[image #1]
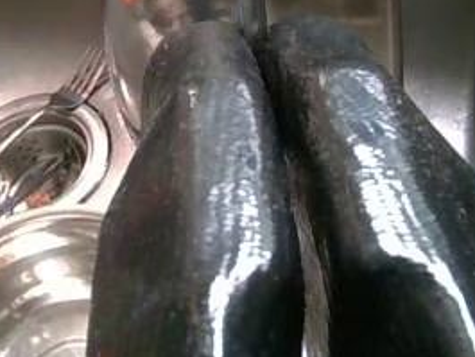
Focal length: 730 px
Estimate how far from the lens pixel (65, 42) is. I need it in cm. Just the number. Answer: 49.4
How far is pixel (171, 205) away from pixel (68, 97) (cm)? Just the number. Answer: 42.0
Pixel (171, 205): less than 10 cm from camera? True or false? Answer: true
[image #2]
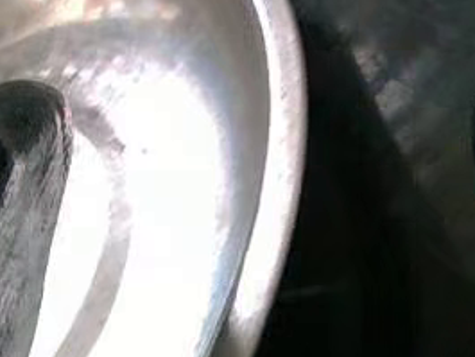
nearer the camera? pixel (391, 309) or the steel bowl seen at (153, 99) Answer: pixel (391, 309)
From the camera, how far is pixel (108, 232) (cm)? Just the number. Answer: 15.2
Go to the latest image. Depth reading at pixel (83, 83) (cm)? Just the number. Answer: 17.8
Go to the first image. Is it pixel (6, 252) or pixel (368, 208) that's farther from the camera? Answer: pixel (6, 252)
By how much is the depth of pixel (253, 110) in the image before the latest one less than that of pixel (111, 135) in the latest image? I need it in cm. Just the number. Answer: 9.4
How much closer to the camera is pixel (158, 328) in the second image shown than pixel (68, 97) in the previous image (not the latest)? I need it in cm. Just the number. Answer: 32.9
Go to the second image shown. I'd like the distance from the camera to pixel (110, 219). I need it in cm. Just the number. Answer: 15.3
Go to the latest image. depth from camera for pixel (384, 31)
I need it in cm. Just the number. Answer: 15.4
